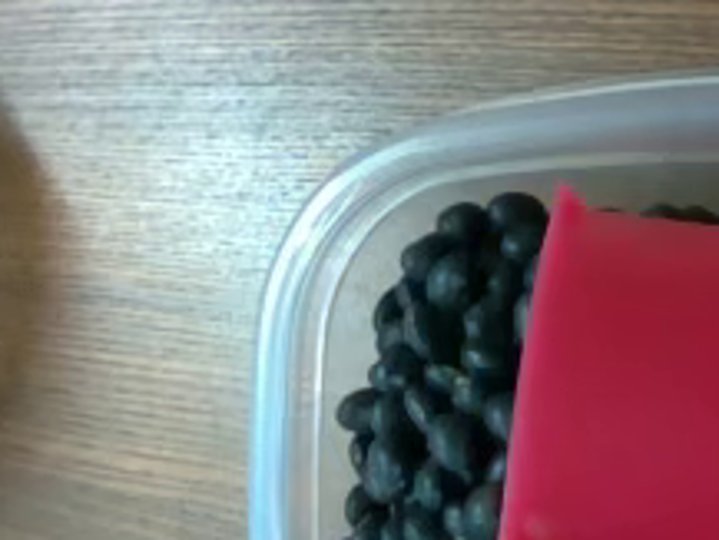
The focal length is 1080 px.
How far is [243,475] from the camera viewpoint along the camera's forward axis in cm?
28.5

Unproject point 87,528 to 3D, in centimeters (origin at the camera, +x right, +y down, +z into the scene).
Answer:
(-7.7, 7.5, 31.4)

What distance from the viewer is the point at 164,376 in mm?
301

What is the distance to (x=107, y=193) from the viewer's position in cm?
31.5

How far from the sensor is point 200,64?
298 mm

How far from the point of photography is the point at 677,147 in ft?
0.550

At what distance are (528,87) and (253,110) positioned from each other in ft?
0.258

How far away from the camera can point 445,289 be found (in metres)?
0.180

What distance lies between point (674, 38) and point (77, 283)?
7.18 inches

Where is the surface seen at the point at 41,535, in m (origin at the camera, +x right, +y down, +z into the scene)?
(-0.093, 0.079, 0.324)

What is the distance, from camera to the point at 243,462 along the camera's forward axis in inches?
11.21

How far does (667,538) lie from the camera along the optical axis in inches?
4.45

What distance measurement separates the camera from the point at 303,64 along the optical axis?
28.0cm

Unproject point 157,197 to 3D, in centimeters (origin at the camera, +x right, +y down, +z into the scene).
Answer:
(-5.5, -2.0, 30.5)
